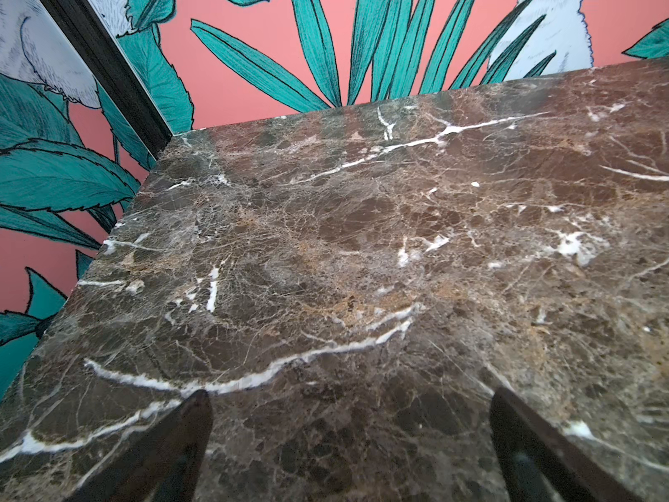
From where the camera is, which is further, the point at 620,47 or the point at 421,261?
the point at 620,47

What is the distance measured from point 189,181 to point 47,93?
151 millimetres

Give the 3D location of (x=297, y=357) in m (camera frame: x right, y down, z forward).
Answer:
(-0.023, 0.064, 0.184)

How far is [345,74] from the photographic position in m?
0.366

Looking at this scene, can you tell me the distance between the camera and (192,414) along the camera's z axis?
86 millimetres

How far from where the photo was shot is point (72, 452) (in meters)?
0.173

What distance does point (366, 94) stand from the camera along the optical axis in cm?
38.0

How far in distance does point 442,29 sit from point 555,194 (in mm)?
238

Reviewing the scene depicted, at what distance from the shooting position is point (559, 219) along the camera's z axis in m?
0.207

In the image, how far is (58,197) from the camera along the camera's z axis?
30.1cm

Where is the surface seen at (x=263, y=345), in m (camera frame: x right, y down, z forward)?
(-0.047, 0.059, 0.193)

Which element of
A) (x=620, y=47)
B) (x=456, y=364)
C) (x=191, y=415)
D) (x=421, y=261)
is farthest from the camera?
(x=620, y=47)

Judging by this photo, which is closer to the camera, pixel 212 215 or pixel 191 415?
pixel 191 415

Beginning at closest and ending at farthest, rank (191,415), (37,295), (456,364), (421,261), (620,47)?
(191,415) < (456,364) < (421,261) < (37,295) < (620,47)

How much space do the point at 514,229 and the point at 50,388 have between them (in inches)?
13.49

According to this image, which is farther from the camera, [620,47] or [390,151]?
[620,47]

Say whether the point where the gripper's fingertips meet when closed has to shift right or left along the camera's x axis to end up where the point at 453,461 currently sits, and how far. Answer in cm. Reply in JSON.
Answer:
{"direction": "right", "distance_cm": 5.4}

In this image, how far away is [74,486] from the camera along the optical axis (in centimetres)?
16.3

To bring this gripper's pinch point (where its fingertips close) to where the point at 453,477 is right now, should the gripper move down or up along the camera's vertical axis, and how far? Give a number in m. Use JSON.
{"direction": "down", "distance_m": 0.053}

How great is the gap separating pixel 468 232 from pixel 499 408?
0.150m

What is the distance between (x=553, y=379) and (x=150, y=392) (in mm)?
239

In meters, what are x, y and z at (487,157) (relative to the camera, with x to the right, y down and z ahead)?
(0.150, -0.086, 0.264)

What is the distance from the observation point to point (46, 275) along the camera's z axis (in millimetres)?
286

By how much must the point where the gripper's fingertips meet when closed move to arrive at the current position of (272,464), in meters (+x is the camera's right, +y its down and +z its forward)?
(-0.037, 0.056, 0.057)

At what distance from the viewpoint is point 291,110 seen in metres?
0.399

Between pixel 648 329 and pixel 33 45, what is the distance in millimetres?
548

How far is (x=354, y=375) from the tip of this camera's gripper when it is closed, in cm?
7.9
